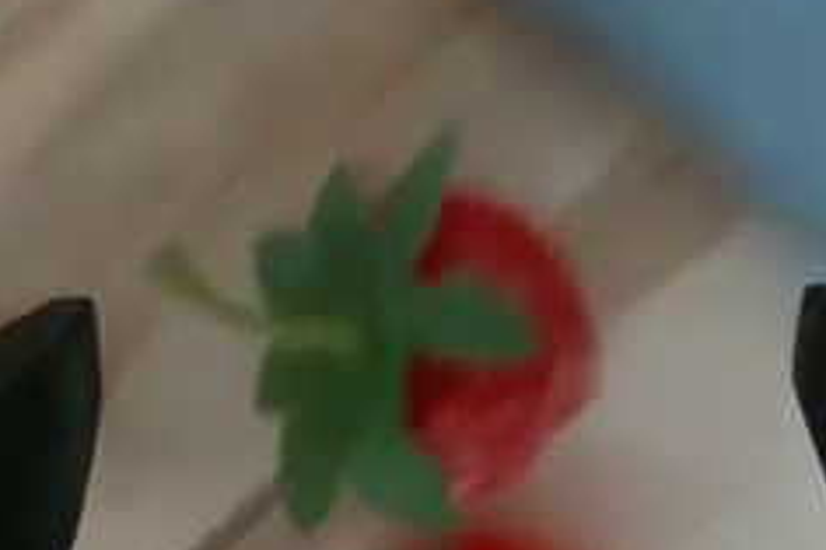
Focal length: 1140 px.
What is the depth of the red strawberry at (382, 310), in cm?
13.6
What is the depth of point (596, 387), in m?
0.135
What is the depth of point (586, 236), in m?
0.132
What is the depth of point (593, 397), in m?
0.136
